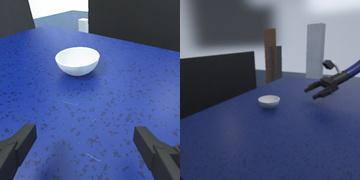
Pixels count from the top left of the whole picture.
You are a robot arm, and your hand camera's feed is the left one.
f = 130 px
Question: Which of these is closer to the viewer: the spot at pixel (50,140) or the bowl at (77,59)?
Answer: The spot at pixel (50,140).

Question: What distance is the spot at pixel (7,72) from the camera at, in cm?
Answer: 26.9 cm.

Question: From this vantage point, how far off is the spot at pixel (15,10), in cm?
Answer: 56.6 cm.

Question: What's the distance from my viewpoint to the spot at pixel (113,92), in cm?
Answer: 21.8 cm.

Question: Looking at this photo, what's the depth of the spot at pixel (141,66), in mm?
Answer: 280 mm.

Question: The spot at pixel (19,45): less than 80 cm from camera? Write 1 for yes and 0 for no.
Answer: 1

